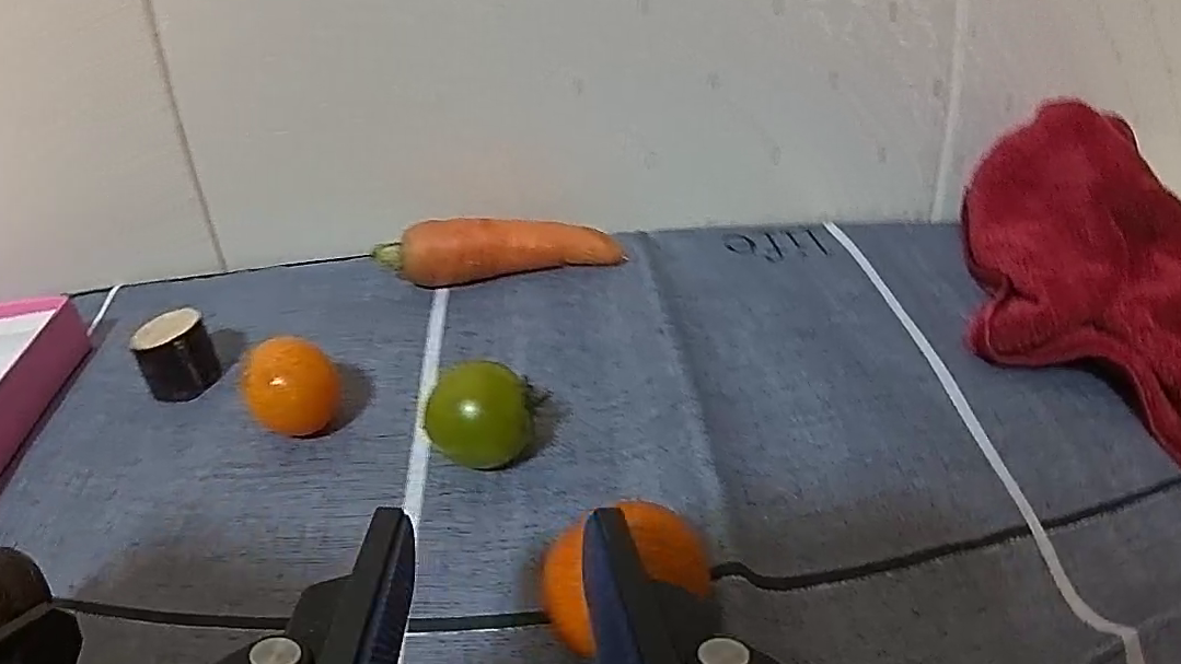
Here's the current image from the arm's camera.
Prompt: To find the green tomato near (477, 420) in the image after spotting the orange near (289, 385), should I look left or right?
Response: right

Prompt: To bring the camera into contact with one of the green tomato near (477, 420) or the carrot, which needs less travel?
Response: the green tomato

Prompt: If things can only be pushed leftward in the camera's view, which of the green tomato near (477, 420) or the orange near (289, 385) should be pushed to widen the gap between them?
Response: the orange

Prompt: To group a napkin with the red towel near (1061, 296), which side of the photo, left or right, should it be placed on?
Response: right

